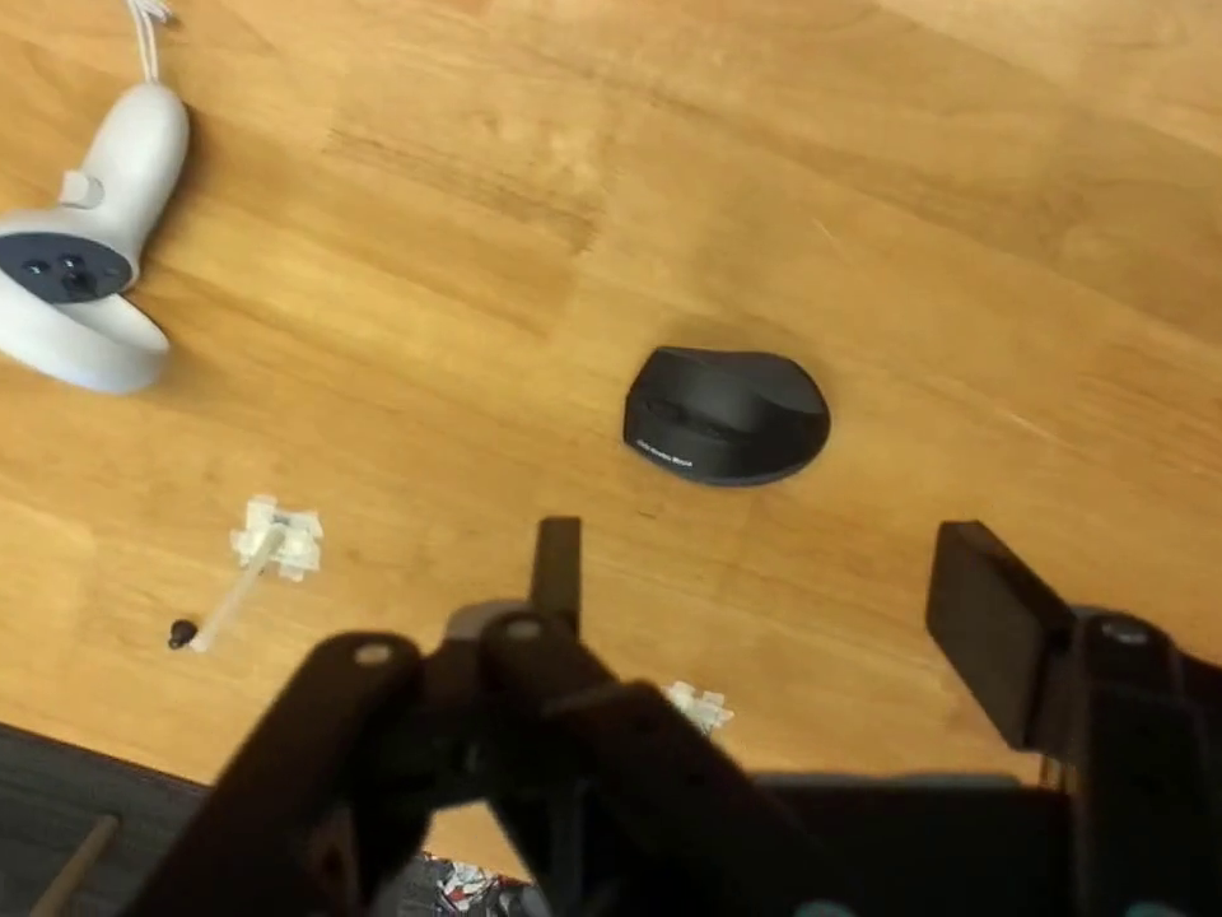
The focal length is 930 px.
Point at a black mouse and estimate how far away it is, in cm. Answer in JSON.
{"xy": [727, 417], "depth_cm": 44.6}
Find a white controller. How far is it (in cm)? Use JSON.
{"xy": [83, 250], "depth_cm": 42.0}
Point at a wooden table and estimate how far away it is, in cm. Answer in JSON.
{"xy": [427, 381], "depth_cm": 48.0}
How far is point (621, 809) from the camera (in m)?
0.086
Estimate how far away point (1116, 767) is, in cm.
8.8
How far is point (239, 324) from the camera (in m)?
0.471
